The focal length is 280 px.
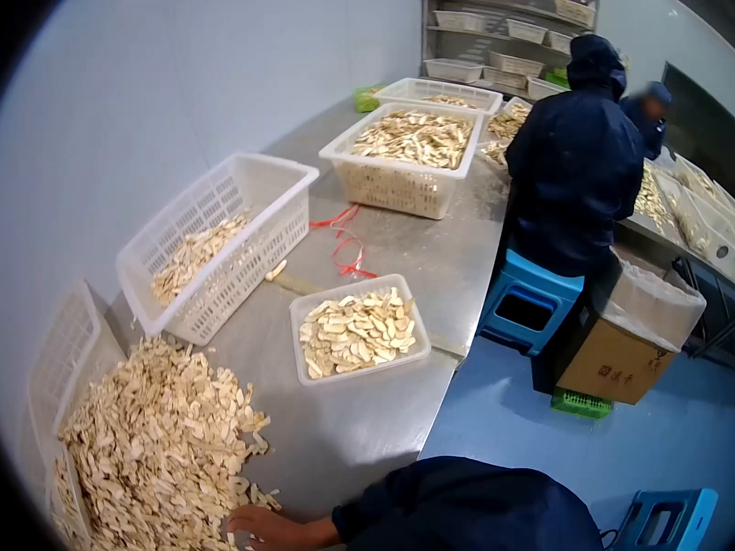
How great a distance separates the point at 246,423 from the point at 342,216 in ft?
1.99

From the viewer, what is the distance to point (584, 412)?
3.153ft

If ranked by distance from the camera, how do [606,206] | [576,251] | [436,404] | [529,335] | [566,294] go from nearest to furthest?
1. [436,404]
2. [606,206]
3. [576,251]
4. [566,294]
5. [529,335]

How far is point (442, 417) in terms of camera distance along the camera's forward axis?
3.626 ft

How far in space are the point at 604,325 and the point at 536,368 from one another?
479 millimetres

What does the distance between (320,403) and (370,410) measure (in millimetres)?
100

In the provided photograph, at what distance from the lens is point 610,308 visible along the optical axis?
0.74 meters

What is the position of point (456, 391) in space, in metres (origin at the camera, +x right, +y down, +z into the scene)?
(0.402, 0.539, 1.174)

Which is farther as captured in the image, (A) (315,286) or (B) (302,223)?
(B) (302,223)

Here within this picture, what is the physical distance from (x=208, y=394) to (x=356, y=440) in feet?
1.09

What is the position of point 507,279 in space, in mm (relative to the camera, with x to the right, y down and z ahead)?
(525, 15, 964)

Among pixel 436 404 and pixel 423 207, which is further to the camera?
pixel 423 207

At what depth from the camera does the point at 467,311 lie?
60.2 cm

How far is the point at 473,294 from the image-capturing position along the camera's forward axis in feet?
2.07

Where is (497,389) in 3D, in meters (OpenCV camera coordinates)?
(0.614, 0.556, 1.169)

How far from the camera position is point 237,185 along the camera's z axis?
34.24 inches

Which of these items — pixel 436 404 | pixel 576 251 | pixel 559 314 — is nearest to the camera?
pixel 436 404

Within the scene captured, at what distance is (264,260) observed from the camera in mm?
671

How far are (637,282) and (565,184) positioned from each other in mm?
497

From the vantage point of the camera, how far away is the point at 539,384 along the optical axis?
3.685 feet

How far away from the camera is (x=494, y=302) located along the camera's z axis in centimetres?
111.5

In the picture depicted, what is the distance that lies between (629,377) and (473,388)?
30.86 inches

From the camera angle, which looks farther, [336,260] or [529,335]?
[529,335]
